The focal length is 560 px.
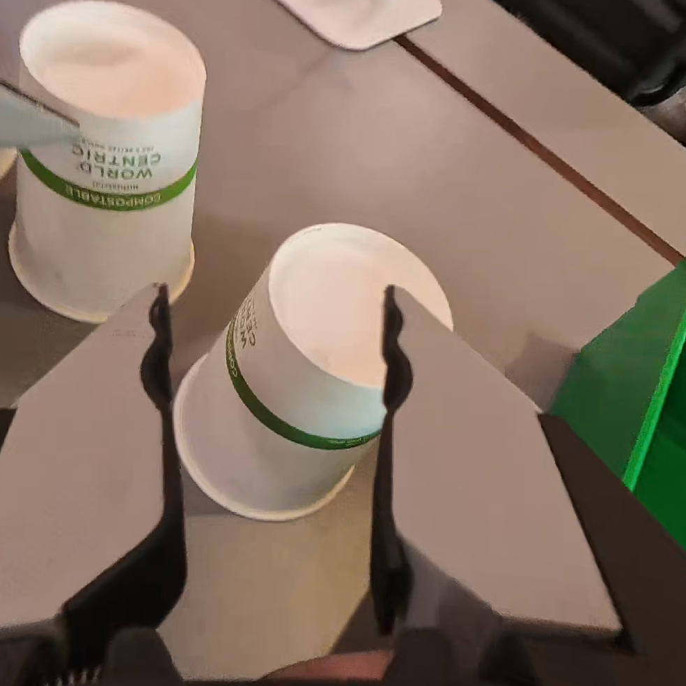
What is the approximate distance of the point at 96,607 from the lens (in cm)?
6.2

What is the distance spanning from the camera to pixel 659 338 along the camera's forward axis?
25.5cm

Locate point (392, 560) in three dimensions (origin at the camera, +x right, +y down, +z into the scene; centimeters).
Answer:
(0.6, 2.8, 7.3)

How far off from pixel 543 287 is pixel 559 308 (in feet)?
0.058

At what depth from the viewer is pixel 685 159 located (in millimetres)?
561

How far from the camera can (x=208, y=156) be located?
334mm

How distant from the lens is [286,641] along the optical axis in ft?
0.726

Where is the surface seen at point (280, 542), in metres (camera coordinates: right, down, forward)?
(-0.028, 0.086, 0.239)

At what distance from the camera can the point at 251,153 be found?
0.349m

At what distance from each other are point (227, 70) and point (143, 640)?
396 millimetres

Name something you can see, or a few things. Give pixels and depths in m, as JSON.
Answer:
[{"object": "grey table", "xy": [334, 122], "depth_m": 0.397}]

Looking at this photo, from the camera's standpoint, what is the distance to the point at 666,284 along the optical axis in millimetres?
304

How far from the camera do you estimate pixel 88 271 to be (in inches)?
9.03
